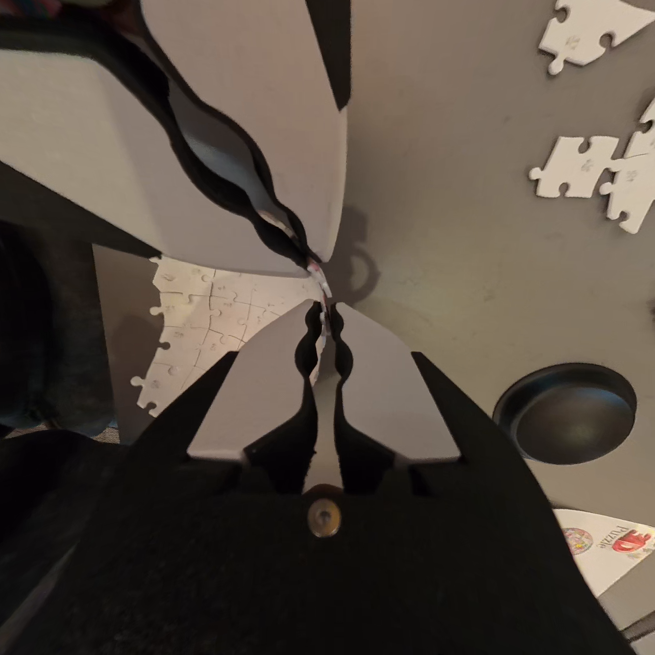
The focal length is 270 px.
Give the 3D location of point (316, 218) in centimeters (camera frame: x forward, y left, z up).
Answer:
(8.6, 0.3, 3.4)

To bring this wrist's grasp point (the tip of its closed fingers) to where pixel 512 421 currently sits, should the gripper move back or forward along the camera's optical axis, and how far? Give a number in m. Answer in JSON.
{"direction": "forward", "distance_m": 0.058}

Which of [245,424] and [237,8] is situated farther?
[245,424]

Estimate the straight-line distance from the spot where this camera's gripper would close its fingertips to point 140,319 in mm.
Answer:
166

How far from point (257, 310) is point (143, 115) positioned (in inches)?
5.20

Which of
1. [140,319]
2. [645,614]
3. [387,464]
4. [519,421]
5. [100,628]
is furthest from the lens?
[645,614]

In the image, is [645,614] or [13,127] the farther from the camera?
[645,614]

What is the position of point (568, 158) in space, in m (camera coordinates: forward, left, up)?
(0.141, -0.124, 0.087)

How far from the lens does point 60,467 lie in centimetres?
23.9

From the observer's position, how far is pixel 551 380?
187 millimetres

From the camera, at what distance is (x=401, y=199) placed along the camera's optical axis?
161 millimetres

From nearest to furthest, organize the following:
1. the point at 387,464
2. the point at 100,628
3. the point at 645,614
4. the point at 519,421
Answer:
the point at 100,628 < the point at 387,464 < the point at 519,421 < the point at 645,614

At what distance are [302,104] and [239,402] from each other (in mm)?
74

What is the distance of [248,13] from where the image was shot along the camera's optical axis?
4.7 cm

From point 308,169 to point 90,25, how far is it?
0.045 m

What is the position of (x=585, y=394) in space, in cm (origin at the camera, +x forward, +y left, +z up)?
(18.2, -17.0, -4.4)

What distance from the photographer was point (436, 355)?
19.9 centimetres

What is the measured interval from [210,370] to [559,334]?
0.212 meters

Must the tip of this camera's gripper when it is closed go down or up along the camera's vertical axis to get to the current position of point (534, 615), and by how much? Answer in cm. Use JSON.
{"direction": "down", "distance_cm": 5.2}

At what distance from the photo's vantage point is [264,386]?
0.080 m

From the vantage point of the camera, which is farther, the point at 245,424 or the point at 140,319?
the point at 140,319

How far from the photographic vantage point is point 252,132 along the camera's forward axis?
0.200ft

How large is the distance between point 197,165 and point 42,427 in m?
0.460

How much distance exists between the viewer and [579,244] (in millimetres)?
158

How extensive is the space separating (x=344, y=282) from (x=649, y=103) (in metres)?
0.170

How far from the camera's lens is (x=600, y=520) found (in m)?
0.242

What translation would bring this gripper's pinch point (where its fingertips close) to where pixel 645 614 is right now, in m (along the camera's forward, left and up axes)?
(0.145, -0.334, -0.311)
